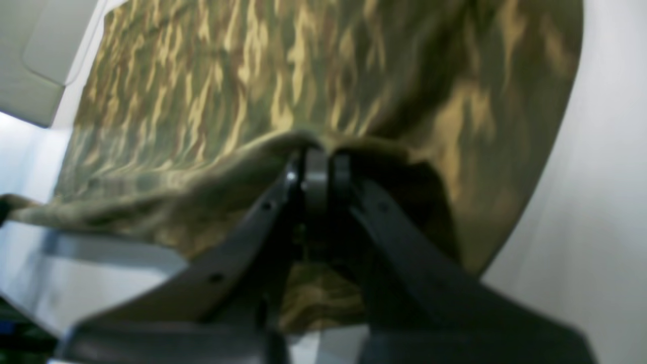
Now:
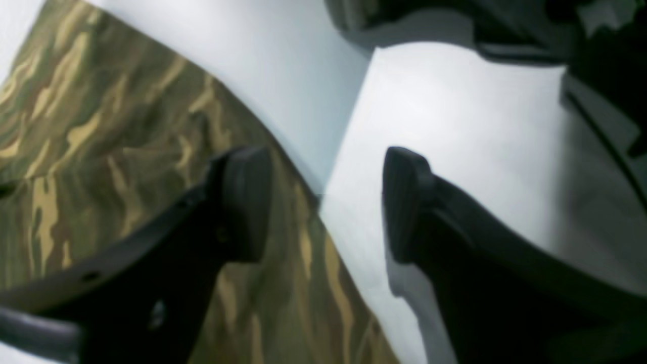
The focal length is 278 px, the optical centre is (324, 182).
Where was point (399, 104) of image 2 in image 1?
out of view
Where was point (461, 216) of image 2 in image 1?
on the gripper
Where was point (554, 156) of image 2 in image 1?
out of view
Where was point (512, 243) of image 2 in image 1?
on the gripper
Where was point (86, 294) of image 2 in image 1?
on the gripper
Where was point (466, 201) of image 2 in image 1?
on the gripper
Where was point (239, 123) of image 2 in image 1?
out of view
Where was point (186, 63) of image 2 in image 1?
out of view
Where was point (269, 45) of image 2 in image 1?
out of view
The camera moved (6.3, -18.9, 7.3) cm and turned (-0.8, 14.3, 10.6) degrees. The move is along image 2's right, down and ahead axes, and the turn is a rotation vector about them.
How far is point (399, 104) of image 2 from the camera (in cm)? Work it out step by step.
Match in image 1: out of view, so can't triangulate
Depth by eye ≈ 14.1 cm
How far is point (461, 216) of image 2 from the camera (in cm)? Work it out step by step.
Match in image 1: it moves with the camera, so can't triangulate
Depth by eye ≈ 7.1 cm
